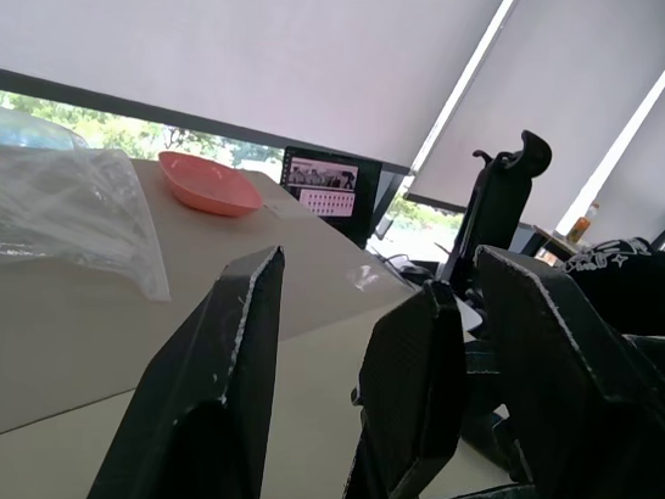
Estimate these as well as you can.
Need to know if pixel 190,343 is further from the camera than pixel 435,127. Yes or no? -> No
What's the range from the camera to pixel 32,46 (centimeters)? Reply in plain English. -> Pixel 32,46 sits about 67.3cm away.
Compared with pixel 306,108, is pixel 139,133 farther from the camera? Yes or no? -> No
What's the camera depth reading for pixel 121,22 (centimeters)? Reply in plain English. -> It's 75.2cm away.
